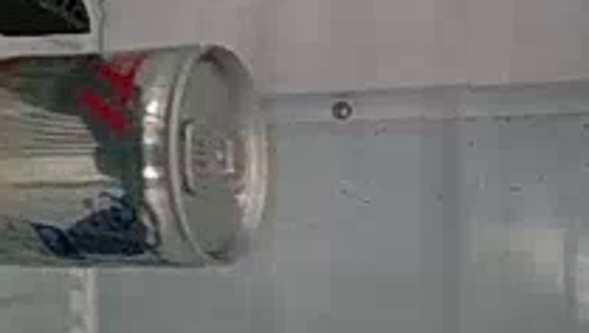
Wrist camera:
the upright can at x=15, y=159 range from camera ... 13.3 cm.
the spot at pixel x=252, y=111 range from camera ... 15.8 cm.
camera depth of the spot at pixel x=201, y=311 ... 31.1 cm.
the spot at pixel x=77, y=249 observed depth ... 13.7 cm.
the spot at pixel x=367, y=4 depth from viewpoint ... 28.1 cm.
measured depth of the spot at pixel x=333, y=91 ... 28.7 cm.
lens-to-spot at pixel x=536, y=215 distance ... 26.7 cm.
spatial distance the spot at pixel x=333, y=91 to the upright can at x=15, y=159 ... 17.5 cm.
